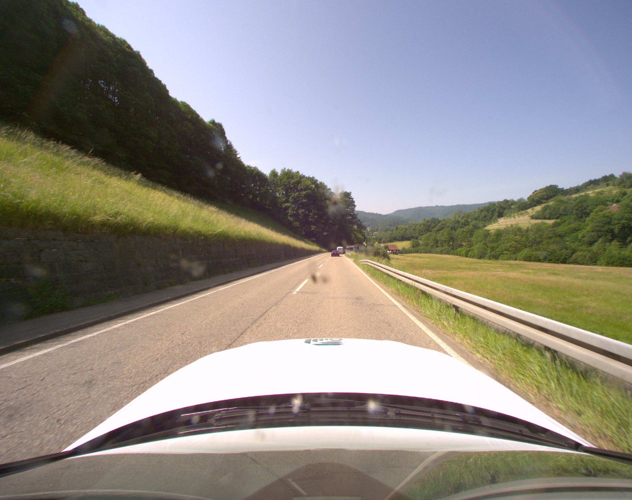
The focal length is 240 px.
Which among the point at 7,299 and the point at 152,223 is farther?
the point at 152,223

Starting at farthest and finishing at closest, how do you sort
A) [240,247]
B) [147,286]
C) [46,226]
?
[240,247] > [147,286] > [46,226]

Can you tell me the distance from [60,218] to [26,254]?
1.19 metres

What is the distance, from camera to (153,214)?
30.5 ft

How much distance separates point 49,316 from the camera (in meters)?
5.36

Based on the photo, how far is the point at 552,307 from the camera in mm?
32344

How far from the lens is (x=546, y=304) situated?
3398 centimetres

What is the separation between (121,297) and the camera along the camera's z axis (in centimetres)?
740

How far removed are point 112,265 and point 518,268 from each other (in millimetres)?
95088

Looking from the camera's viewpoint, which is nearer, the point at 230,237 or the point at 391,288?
the point at 391,288

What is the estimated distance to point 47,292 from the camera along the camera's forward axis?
17.7 ft

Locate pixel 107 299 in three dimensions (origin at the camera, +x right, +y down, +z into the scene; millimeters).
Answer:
(-6204, 1466, 6880)

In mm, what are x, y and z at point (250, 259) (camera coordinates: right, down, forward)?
(-5595, 883, 18879)

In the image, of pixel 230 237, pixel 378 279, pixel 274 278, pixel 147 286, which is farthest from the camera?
pixel 230 237

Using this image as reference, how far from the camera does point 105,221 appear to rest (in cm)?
732

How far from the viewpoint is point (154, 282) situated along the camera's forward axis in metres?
8.86

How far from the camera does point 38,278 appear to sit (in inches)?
215

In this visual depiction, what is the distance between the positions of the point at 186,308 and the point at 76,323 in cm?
208

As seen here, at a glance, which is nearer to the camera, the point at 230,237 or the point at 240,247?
the point at 230,237

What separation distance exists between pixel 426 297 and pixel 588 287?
55.1 meters

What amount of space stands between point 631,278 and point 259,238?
81.0 metres

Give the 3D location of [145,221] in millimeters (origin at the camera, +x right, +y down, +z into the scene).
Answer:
(-6652, -1016, 8996)

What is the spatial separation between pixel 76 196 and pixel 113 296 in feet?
10.8
